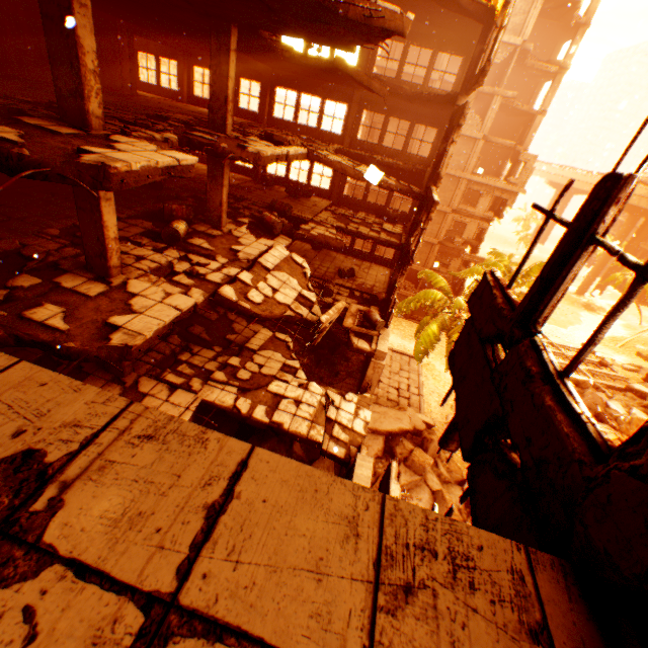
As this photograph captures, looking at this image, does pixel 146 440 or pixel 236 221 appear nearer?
pixel 146 440

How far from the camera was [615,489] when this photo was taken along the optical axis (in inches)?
44.2

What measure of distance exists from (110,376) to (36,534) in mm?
9592

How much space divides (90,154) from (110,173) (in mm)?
563

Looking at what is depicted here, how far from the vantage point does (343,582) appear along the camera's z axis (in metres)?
1.01

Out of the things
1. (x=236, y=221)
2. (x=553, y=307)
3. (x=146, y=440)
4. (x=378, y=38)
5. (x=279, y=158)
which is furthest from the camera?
(x=236, y=221)

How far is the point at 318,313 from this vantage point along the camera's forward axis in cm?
968

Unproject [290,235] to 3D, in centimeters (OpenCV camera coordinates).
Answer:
(-147, -385, 1406)

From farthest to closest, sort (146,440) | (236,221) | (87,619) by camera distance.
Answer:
1. (236,221)
2. (146,440)
3. (87,619)

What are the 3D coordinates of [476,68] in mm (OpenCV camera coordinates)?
(5405, -9068, 11492)

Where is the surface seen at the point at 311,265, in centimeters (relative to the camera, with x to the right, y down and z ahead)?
(-72, -333, 1853)

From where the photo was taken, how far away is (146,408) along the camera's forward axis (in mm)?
1373

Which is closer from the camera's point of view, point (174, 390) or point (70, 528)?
point (70, 528)

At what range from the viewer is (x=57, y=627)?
80 centimetres

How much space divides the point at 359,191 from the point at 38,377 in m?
33.6

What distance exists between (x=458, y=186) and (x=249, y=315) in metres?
28.4

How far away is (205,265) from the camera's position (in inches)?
355

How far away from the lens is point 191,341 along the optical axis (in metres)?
11.5

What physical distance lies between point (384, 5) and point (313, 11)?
1261 mm

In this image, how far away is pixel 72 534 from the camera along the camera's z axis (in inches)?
37.9

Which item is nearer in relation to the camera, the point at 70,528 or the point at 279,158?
the point at 70,528

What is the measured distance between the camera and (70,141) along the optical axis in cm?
508

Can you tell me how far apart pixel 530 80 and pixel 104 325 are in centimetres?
4367
